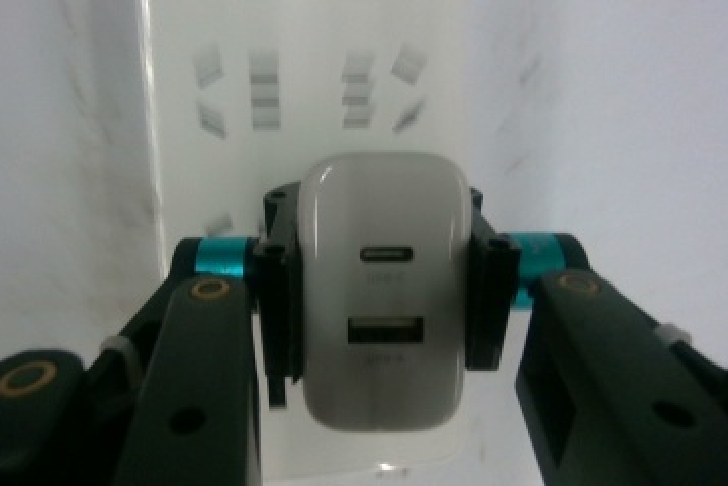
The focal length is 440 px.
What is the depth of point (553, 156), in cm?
16.2
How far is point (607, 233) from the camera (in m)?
0.168
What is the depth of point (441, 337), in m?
0.092
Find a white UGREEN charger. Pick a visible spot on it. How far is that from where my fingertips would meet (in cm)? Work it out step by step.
Where the fingertips would meet: at (367, 268), depth: about 11.2 cm
White UGREEN charger: at (385, 199), depth: about 8.8 cm
Ahead = object depth - fingertip depth = 8.8 - 11.2 = -2.4 cm
Right of the fingertips: about 0.2 cm
Down from the fingertips: about -1.5 cm
Distance = sqrt(ahead^2 + right^2 + down^2) = sqrt((-2.4)^2 + 0.2^2 + (-1.5)^2) = 2.8 cm
